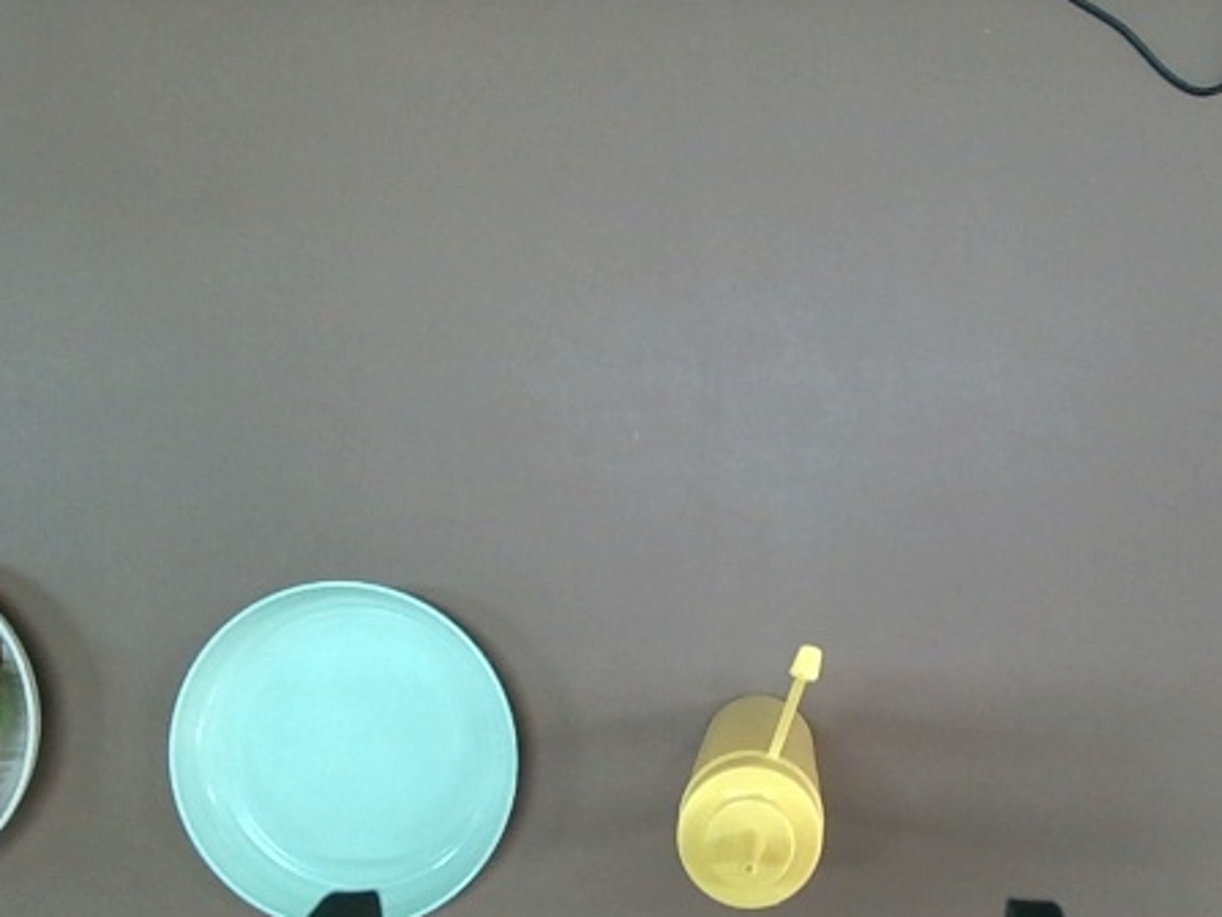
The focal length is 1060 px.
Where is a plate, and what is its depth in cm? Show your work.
Pixel: (345, 740)
Edges: (170, 753), (516, 753)
Apparent size = 516 - 170 = 346 px
Actual size ≈ 19.7 cm
Distance = focal length * actual size / apparent size = 1060 * 19.7 / 346 = 60.4 cm
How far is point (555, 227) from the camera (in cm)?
60.3
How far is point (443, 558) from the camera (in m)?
0.61
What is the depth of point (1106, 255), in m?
0.59
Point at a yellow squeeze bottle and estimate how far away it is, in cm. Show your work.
Pixel: (751, 825)
Edges: (691, 776), (816, 776)
Apparent size = 816 - 691 = 125 px
Actual size ≈ 5.5 cm
Distance = focal length * actual size / apparent size = 1060 * 5.5 / 125 = 46.6 cm
